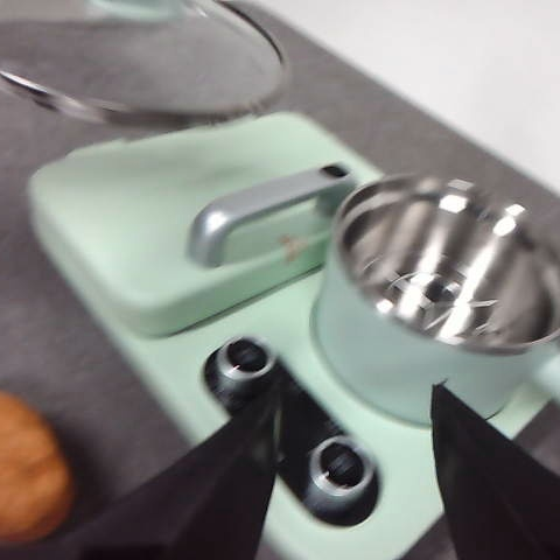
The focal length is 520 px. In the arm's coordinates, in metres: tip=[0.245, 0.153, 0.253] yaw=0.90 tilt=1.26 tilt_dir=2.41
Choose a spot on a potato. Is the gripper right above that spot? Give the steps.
Potato: pixel (13, 481)
Going straight down, the gripper lands: below the image
Gap right in the image ≈ -0.143 m
Gap up in the image ≈ 0.064 m
Image right, in the arm's axes = (cos(yaw), sin(yaw)) = (cos(0.90), sin(0.90)) = (0.622, 0.783)
Image up, in the arm's axes = (-sin(yaw), cos(yaw)) = (-0.783, 0.622)
Move = gap right * image right + gap up * image up = -0.143 * (0.622, 0.783) + 0.064 * (-0.783, 0.622) = (-0.139, -0.072) m
Target = tip + move = (0.245, 0.153) + (-0.139, -0.072) = (0.106, 0.081) m
Distance to move = sqrt((-0.139)^2 + (-0.072)^2) = 0.157 m
Lined up (within 0.02 m)? 0.157 >= 0.02, so no
